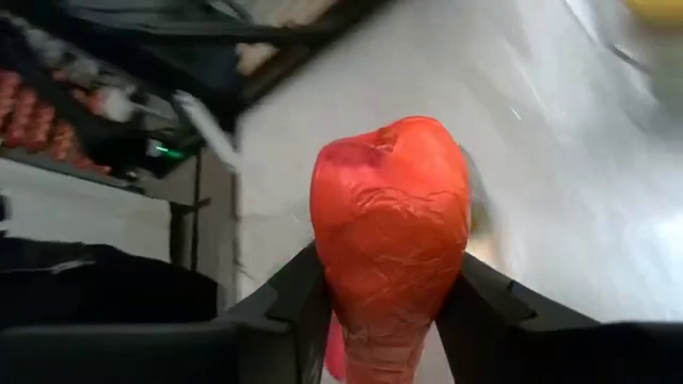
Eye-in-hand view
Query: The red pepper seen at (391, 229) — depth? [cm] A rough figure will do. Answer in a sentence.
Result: In this image, the depth of the red pepper seen at (391, 229) is roughly 7 centimetres.
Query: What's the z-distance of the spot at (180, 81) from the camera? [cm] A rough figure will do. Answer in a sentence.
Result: Along the camera's viewing axis, the spot at (180, 81) is 52 centimetres out.
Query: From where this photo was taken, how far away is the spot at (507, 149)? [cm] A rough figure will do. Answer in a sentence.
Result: From the look of it, the spot at (507, 149) is 30 centimetres from the camera.
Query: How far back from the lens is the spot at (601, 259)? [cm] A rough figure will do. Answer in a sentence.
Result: The spot at (601, 259) has a depth from the camera of 24 centimetres.
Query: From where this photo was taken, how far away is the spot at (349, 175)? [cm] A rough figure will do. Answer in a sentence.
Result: From the viewpoint of this photo, the spot at (349, 175) is 7 centimetres away.
